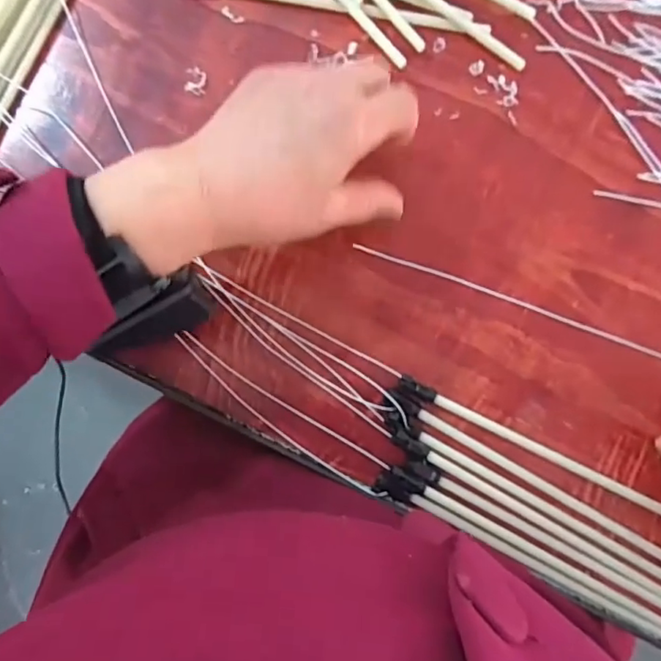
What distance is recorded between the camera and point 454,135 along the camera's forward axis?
1.215ft

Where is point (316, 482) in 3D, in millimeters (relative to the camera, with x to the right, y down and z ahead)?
(-10, 99, 362)

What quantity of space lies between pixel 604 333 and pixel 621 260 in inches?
1.82

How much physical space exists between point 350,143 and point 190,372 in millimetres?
176

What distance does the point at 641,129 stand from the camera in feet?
1.208

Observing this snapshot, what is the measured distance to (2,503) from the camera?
38.41 inches

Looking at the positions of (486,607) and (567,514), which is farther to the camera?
(567,514)

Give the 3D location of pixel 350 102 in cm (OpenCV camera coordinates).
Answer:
(0.8, -10.6, 27.2)

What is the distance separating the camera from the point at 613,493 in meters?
0.361

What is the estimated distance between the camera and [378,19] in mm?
364

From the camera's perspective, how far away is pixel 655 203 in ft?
1.204

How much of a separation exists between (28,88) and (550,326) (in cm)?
36.7

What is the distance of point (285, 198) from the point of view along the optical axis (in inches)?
10.61

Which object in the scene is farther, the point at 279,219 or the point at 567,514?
the point at 567,514

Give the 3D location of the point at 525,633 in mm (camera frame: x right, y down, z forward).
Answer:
(76, 119, 220)

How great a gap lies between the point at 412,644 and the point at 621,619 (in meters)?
0.241

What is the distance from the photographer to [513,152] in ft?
1.210

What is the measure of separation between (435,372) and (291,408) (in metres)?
0.094

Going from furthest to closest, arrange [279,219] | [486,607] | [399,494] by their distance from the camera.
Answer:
[399,494]
[279,219]
[486,607]

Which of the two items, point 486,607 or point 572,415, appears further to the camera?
point 572,415

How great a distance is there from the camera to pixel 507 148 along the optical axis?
1.211ft

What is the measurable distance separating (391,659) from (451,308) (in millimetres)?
228

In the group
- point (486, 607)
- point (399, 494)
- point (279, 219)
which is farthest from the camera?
point (399, 494)
